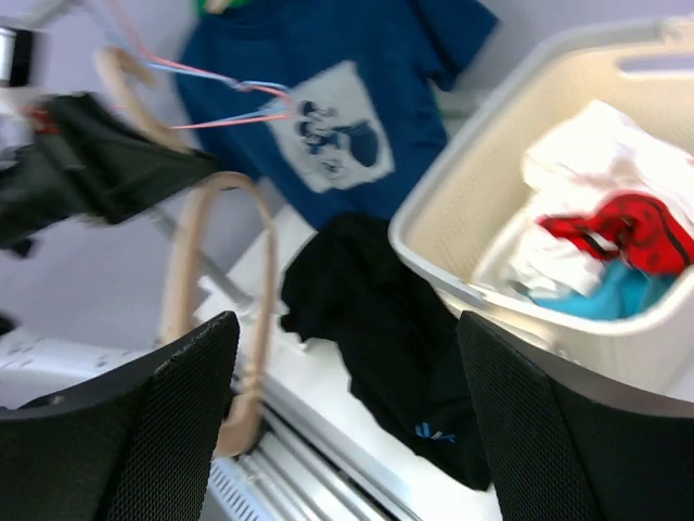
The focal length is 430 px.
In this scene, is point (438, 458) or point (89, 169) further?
point (438, 458)

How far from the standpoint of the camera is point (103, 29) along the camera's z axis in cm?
69.0

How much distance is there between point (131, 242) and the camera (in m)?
0.81

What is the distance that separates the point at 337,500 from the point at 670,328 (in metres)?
0.40

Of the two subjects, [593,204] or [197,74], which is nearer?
[593,204]

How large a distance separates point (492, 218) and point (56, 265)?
0.72 meters

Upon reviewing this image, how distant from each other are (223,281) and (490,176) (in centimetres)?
45.8

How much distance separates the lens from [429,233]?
1.590ft

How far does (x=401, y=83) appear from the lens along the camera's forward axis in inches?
24.81

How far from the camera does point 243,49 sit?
0.67m

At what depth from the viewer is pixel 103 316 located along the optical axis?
807mm

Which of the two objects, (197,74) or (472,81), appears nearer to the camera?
(197,74)

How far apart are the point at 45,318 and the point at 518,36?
96.7 centimetres

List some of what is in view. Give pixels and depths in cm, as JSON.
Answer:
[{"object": "shirt", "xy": [390, 326], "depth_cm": 55.1}]

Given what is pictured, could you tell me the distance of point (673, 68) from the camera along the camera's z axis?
1.548 ft

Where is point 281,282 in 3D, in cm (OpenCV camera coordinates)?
(-11.9, 3.0, 72.7)

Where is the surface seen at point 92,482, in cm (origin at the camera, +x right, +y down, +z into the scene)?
(-4.1, 3.4, 6.6)

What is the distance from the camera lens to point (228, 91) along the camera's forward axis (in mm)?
700
